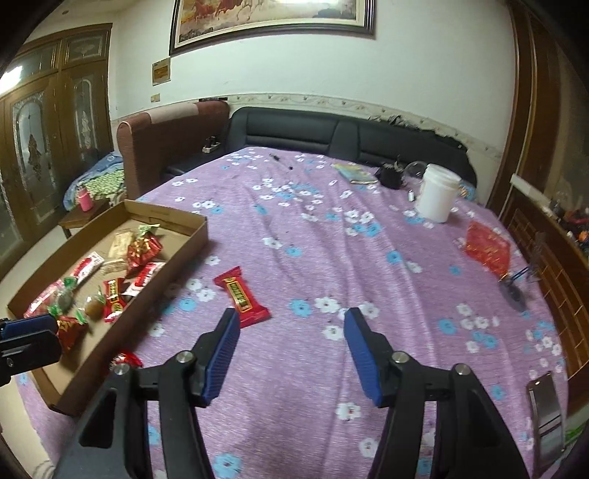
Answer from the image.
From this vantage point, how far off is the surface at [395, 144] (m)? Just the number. 1.228
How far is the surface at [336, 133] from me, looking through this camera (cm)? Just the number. 129.7
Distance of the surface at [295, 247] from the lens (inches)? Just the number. 12.3
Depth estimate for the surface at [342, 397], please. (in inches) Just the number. 6.3
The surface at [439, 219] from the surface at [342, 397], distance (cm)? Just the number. 41.0
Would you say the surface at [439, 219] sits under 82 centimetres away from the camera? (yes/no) yes
